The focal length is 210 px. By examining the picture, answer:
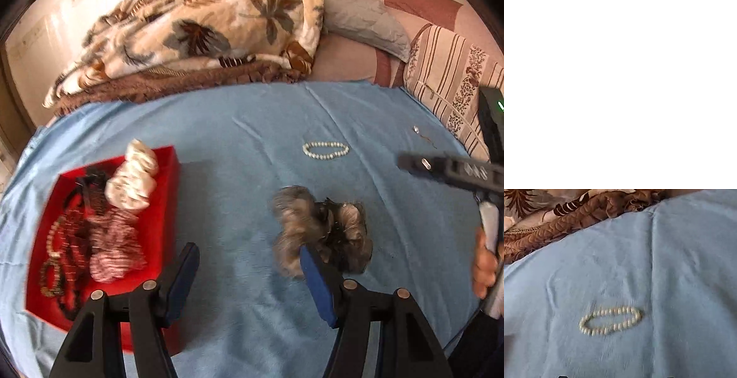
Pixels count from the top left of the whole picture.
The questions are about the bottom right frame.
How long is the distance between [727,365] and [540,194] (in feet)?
1.43

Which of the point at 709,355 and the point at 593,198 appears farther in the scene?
the point at 593,198

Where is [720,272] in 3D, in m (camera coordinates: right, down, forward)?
(0.111, -0.016, 0.220)

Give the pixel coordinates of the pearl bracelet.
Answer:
[611, 321]

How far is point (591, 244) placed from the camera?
1.273ft

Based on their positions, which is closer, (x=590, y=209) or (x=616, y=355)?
(x=616, y=355)

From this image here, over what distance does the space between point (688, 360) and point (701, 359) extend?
1.2 centimetres

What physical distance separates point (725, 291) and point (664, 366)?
0.10 m

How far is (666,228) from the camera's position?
0.32 metres

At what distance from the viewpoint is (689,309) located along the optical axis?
207 millimetres

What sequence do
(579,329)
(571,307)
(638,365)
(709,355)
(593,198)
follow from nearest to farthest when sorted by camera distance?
(709,355), (638,365), (579,329), (571,307), (593,198)

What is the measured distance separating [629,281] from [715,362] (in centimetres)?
15.1

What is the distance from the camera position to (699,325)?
0.622 feet

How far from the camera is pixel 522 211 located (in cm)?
42.0

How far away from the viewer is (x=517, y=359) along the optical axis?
0.874ft

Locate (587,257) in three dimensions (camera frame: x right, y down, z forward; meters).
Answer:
(-0.055, -0.045, 0.360)

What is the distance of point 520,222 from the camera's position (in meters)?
0.46

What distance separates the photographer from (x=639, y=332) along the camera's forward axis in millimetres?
215
